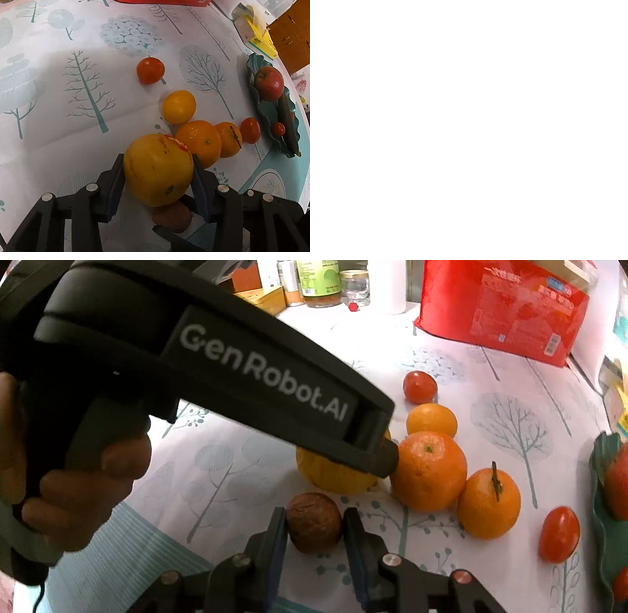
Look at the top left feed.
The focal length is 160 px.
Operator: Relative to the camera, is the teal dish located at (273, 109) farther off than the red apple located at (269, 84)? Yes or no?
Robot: yes
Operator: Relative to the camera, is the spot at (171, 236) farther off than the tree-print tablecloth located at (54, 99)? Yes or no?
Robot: no
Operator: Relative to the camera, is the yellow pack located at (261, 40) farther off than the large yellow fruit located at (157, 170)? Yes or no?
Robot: yes
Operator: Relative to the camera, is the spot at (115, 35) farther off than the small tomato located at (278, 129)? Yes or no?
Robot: no
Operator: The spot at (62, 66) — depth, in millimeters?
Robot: 131
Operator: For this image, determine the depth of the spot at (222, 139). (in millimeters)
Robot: 148
